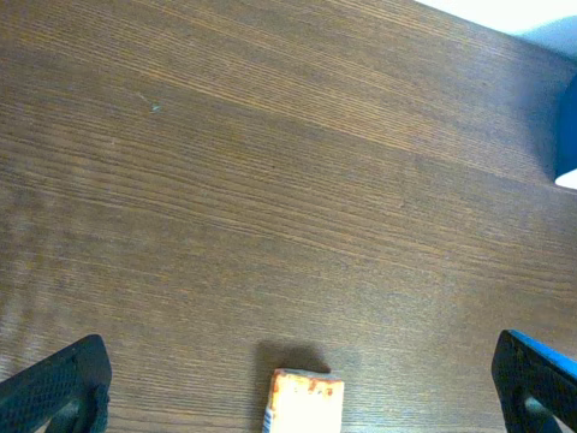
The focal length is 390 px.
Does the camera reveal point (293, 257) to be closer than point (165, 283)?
No

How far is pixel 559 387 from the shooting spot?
0.229 ft

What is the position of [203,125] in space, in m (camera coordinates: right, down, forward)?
(-0.069, -0.074, 0.320)

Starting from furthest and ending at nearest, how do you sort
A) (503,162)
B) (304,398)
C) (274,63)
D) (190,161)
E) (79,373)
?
(503,162)
(274,63)
(190,161)
(304,398)
(79,373)

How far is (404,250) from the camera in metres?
0.34

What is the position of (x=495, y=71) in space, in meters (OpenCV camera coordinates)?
(0.208, -0.145, 0.380)

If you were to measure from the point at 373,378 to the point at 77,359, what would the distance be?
289 mm

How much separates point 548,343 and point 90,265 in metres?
0.41

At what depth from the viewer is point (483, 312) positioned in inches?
13.85

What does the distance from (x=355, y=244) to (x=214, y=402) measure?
16.8 centimetres

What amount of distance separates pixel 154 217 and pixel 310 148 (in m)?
0.14

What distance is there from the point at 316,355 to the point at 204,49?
0.27 m

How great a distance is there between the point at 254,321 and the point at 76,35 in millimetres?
264

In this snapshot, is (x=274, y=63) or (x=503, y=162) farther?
(x=503, y=162)

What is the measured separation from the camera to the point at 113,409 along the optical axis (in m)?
0.29

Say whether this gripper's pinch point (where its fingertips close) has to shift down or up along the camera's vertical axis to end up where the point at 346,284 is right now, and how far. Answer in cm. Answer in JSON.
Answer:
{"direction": "down", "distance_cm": 2.4}

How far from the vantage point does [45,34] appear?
0.999ft

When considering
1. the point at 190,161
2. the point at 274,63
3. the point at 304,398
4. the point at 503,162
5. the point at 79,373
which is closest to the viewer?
the point at 79,373

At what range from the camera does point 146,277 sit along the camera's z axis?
300 mm

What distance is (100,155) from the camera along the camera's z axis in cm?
30.3

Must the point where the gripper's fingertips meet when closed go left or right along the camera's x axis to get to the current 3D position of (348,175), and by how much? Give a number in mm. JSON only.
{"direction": "right", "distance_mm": 49}

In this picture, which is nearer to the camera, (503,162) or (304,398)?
(304,398)

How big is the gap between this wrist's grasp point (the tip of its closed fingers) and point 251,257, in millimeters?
224

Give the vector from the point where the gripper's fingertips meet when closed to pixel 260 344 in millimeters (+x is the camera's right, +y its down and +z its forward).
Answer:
(-25, 68, 216)

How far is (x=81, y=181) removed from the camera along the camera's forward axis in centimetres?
29.9

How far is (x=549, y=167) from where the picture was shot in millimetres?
382

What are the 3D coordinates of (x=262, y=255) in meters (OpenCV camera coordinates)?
(-0.021, 0.032, 0.319)
